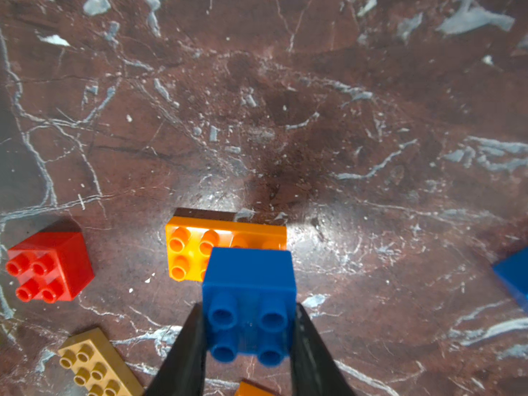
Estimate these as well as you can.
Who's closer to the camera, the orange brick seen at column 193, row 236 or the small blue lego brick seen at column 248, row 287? small blue lego brick
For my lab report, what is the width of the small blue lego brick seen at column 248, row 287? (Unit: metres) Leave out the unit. 0.031
